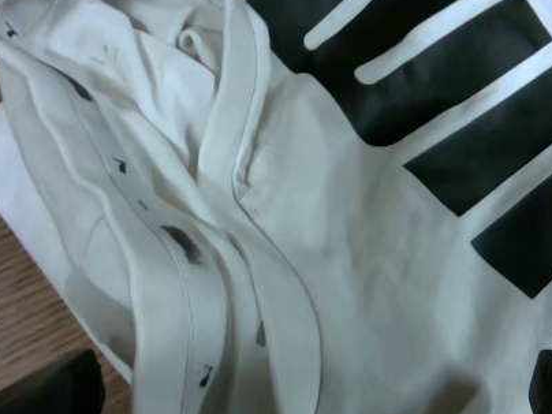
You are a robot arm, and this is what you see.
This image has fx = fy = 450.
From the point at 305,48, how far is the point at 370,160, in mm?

46 mm

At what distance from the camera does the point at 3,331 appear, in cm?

14.2 cm

